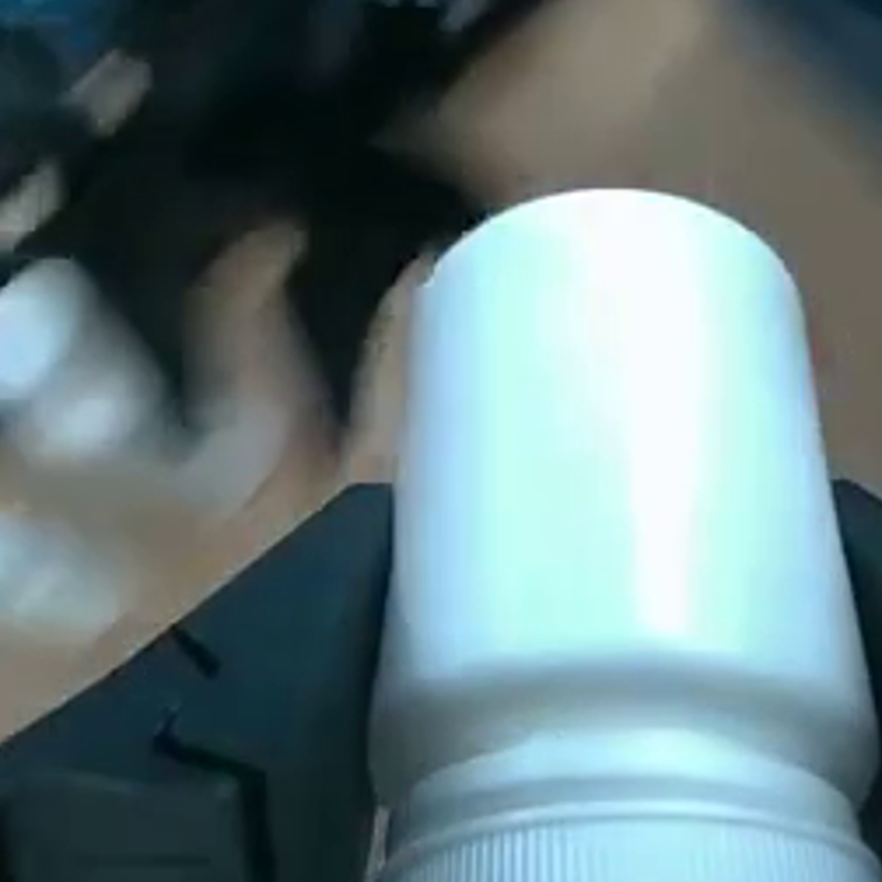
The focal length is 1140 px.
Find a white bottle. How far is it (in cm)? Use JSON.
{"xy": [603, 516], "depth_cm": 8.4}
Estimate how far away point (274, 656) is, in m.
0.071
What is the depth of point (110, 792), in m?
0.046
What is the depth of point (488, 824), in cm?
7.4
